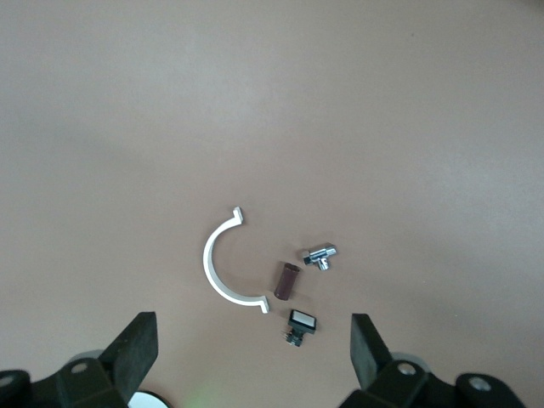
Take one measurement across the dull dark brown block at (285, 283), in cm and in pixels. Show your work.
Actual size ≈ 6.7 cm
Opposite edges: (280, 299), (293, 264)
Size in pixels = √((293 - 280)² + (299 - 264)²) = 37 px
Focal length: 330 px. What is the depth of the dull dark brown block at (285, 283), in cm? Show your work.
Depth = focal length × actual size / size in pixels = 330 × 6.7 / 37 = 59.8 cm
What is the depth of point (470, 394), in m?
0.091
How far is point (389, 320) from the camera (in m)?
0.601
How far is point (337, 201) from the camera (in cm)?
57.4
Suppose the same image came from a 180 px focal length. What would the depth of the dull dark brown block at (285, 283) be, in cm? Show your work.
Depth = focal length × actual size / size in pixels = 180 × 6.7 / 37 = 32.6 cm
